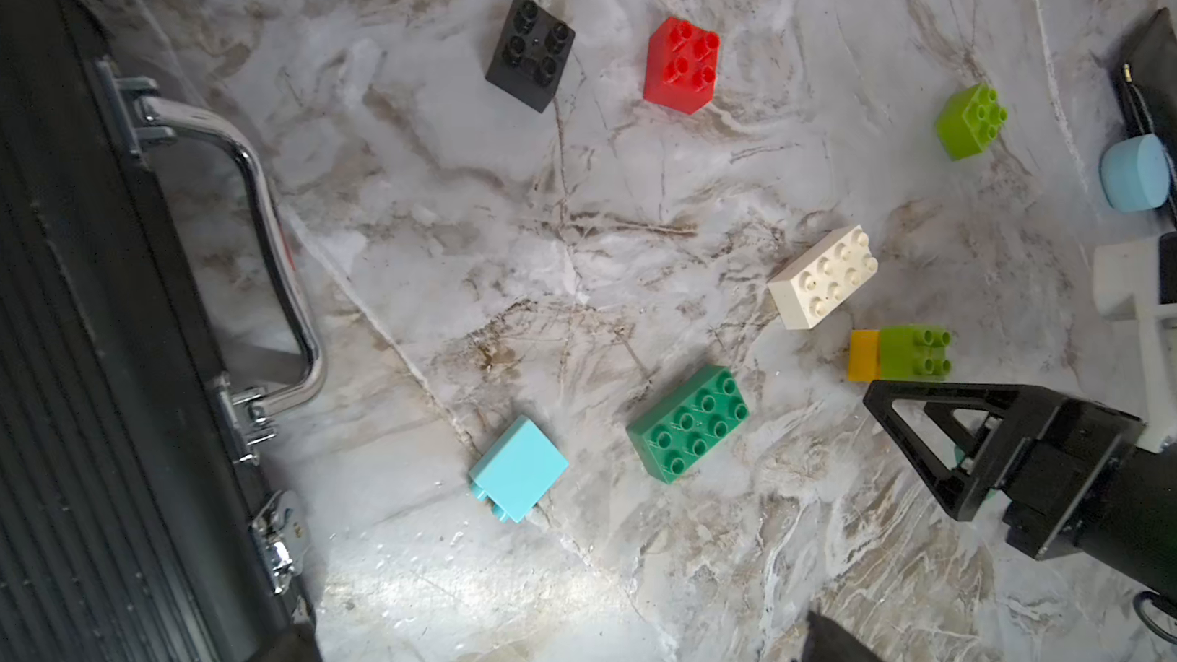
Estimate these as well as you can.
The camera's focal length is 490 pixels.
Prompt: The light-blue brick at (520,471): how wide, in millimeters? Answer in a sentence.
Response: The true width of the light-blue brick at (520,471) is 39 millimeters.

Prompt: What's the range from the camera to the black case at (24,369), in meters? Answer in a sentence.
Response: The z-distance from the camera to the black case at (24,369) is 0.135 meters.

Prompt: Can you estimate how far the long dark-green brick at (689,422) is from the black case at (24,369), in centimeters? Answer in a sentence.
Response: A straight line from the black case at (24,369) to the long dark-green brick at (689,422) would be 25.4 centimeters long.

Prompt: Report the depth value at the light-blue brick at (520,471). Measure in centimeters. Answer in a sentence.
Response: The light-blue brick at (520,471) sits 23.7 centimeters from the camera.

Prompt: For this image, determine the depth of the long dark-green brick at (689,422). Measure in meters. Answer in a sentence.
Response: The estimated depth of the long dark-green brick at (689,422) from the camera is 0.262 meters.

